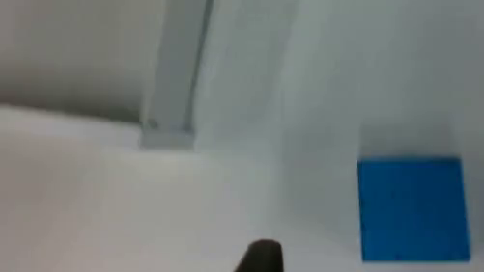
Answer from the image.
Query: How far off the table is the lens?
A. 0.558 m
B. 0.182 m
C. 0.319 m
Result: C.
